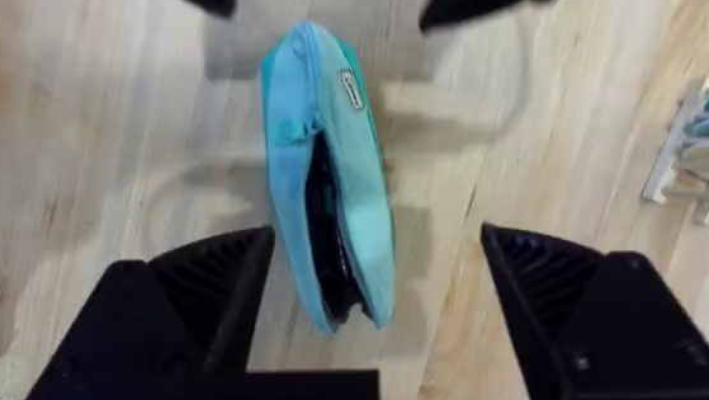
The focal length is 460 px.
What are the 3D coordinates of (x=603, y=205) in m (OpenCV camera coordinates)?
(0.242, 0.005, 0.443)

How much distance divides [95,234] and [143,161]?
2.76 inches

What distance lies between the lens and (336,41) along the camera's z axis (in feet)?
1.19

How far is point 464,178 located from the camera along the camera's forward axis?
418 mm

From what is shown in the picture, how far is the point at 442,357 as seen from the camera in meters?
0.44

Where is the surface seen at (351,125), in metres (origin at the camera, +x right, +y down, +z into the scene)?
(-0.002, -0.053, 0.326)

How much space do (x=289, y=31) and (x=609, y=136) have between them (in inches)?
12.21

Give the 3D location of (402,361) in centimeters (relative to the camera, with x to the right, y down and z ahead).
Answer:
(4.6, 15.2, 43.6)

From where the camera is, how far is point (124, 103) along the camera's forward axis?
368mm

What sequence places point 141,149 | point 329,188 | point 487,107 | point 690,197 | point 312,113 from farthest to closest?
point 690,197 → point 487,107 → point 141,149 → point 329,188 → point 312,113

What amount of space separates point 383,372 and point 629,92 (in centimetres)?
35.3

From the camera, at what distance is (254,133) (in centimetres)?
38.6

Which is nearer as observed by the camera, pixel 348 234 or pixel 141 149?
pixel 348 234

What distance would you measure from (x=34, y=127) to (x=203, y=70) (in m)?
0.13

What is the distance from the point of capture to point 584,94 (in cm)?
42.3

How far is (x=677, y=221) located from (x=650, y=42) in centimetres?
18.1

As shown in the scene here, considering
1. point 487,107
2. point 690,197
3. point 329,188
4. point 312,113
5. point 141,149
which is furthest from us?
point 690,197

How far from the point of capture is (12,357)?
0.39 m

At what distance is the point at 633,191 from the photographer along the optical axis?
0.45 meters

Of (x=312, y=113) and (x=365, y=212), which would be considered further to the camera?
(x=365, y=212)

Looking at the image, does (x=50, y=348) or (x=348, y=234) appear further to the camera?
(x=50, y=348)

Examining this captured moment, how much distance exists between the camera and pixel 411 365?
1.438 feet

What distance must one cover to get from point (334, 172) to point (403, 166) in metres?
0.11
